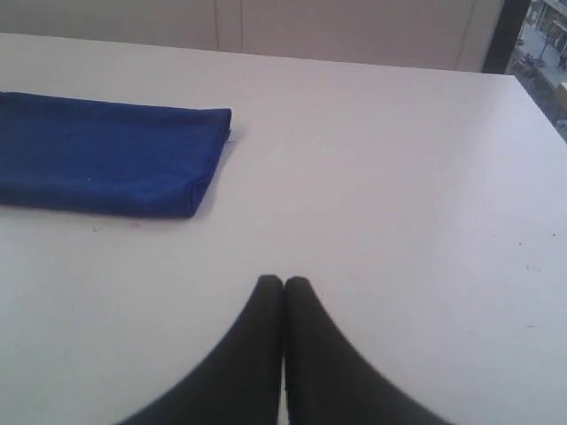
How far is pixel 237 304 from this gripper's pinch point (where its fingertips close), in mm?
198

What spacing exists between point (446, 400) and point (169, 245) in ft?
0.741

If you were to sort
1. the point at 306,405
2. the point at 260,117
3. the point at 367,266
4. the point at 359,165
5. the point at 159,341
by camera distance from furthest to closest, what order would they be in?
1. the point at 260,117
2. the point at 359,165
3. the point at 367,266
4. the point at 159,341
5. the point at 306,405

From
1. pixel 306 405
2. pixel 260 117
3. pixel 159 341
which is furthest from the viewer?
pixel 260 117

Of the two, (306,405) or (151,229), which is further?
(151,229)

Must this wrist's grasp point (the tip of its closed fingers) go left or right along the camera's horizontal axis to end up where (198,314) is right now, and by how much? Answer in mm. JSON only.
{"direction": "left", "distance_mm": 58}

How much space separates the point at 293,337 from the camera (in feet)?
0.286

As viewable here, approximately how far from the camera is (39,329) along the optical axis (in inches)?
11.35

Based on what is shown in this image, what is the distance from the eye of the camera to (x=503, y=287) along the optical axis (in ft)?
1.088

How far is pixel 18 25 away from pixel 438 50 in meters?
0.926

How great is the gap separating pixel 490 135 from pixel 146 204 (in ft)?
1.309

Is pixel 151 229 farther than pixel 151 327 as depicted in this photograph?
Yes

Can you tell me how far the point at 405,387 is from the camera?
265 millimetres

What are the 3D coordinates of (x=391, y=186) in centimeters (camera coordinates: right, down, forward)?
(10.8, -0.7, 43.2)

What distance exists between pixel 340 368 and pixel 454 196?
38.2 cm

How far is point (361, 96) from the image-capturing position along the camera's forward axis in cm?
59.8

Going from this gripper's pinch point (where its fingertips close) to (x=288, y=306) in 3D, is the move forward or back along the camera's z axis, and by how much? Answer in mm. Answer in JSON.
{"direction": "back", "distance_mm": 22}

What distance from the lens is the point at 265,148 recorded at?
0.481 meters

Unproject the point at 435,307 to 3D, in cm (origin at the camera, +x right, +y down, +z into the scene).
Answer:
(10.9, 8.1, 31.4)

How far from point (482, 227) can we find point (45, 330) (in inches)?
13.81

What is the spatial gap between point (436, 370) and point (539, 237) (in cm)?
17.8

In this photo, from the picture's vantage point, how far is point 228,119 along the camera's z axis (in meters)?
0.487

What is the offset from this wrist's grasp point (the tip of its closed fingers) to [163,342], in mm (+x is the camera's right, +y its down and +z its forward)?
(-76, 64, 164)

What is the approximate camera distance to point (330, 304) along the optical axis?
313mm

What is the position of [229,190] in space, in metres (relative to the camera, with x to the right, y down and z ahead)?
(-0.051, -0.003, 0.416)

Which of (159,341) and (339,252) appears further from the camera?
(339,252)

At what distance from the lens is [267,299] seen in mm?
100
